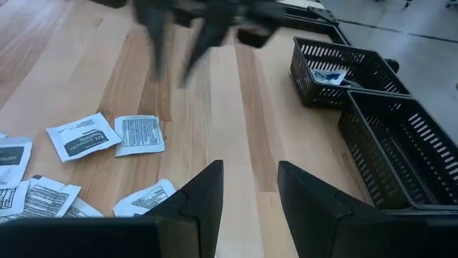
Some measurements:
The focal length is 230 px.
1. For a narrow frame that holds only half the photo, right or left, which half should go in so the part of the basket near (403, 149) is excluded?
left
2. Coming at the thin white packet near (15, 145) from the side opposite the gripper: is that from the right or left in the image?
left
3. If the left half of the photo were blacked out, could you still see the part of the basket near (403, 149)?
yes
